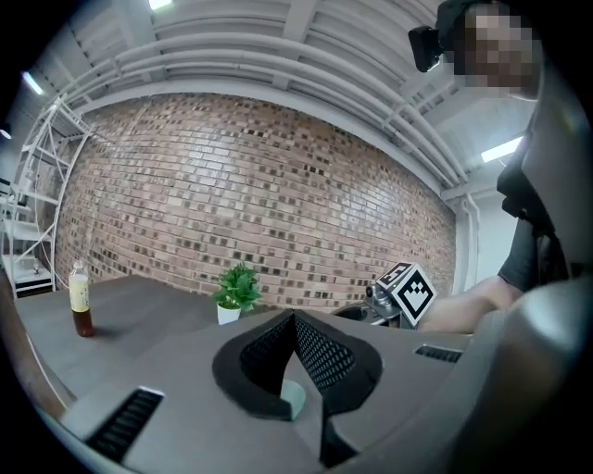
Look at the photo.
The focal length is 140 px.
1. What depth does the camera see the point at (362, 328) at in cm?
About 6.9 centimetres from the camera.
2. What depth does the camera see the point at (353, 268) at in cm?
About 102.0 centimetres from the camera.
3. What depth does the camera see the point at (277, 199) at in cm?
About 90.2 centimetres from the camera.
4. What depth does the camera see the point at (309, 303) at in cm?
About 90.8 centimetres from the camera.
